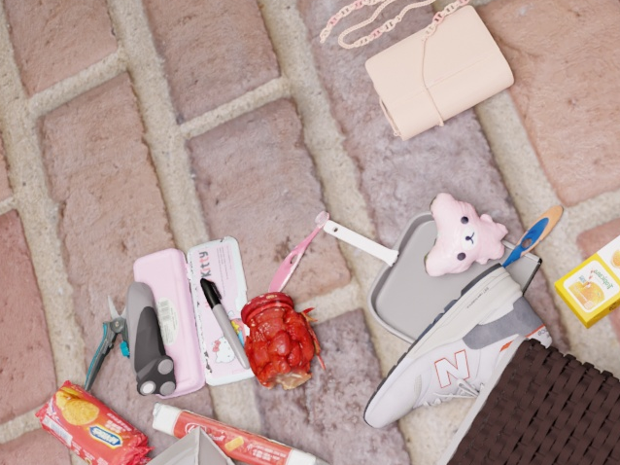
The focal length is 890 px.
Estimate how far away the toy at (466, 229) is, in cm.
105.5
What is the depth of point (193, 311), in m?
1.171
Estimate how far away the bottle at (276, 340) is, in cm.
111.8
